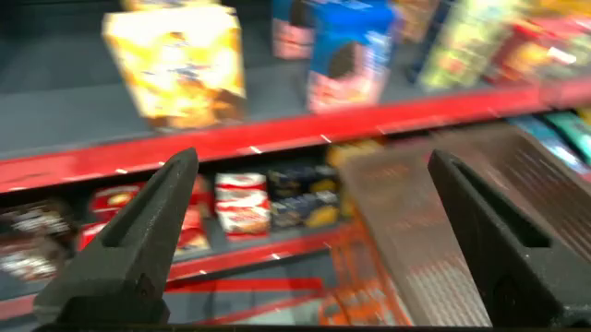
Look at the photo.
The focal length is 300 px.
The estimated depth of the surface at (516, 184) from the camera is 51.3 centimeters.
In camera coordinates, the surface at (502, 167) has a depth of 52.5 centimeters.
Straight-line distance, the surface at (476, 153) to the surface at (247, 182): 42.3 centimeters.
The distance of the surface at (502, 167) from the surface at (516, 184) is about 3.6 centimeters.
